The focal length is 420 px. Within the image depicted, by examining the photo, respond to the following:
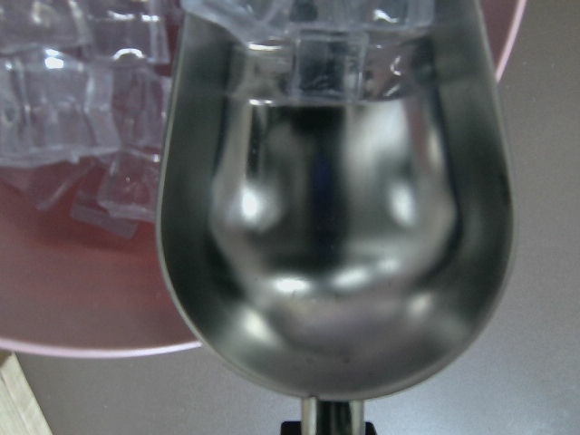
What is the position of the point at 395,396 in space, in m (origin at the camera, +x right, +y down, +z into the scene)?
(0.073, 0.127, 0.294)

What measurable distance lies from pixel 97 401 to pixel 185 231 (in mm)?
190

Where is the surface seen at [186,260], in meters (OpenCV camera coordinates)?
(-0.031, 0.013, 0.123)

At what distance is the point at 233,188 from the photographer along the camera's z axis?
133mm

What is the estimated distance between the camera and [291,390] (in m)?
0.111

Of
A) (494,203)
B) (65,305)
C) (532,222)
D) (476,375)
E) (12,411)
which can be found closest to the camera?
(494,203)

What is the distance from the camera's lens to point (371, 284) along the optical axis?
5.03 inches

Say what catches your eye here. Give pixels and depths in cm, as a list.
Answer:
- scoop [335,271]: 13.0 cm

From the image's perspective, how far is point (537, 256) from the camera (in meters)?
0.269

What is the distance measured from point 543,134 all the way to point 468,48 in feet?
0.489

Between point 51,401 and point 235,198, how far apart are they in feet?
0.676

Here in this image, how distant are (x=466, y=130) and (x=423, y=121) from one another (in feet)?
0.042

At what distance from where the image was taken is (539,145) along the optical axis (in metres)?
0.240

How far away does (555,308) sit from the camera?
289mm

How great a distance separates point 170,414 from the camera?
10.52 inches

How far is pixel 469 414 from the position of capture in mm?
314

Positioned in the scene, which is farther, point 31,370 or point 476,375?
point 476,375

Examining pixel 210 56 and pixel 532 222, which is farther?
pixel 532 222
